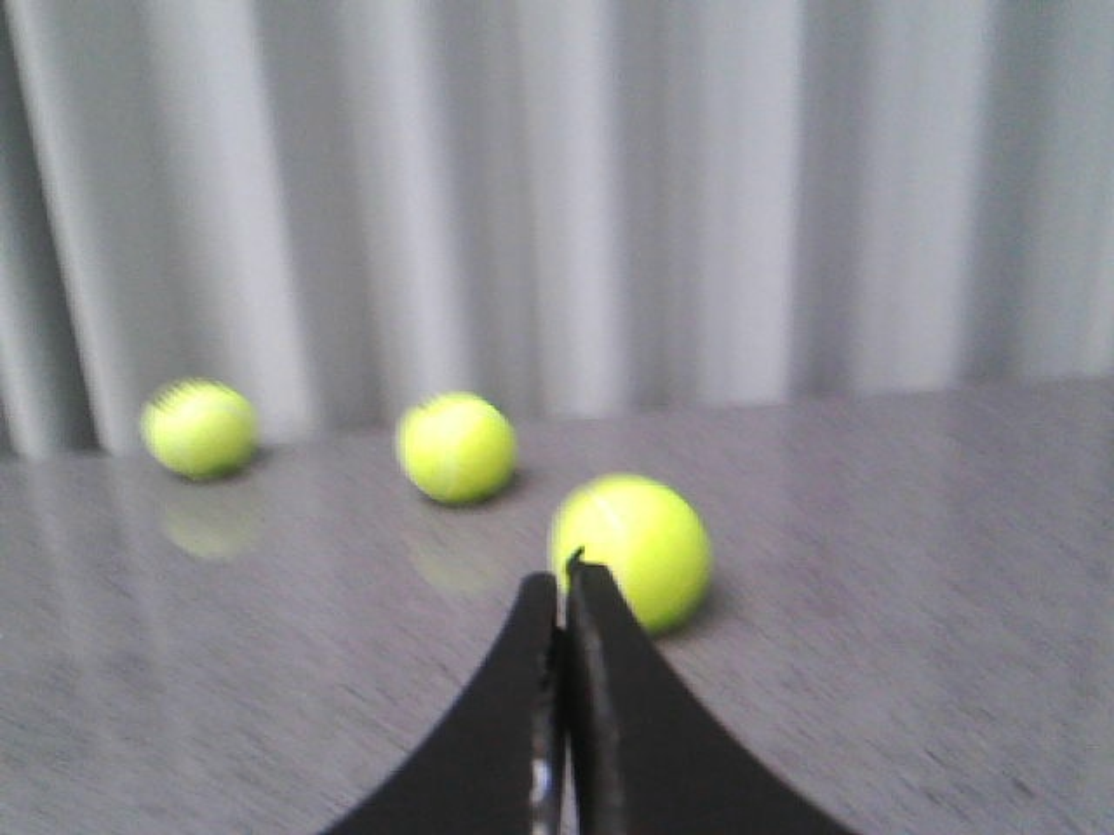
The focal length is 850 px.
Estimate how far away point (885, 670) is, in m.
0.343
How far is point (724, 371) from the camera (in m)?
0.698
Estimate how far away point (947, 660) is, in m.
0.346
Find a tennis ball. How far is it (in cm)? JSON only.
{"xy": [632, 522], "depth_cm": 35.4}
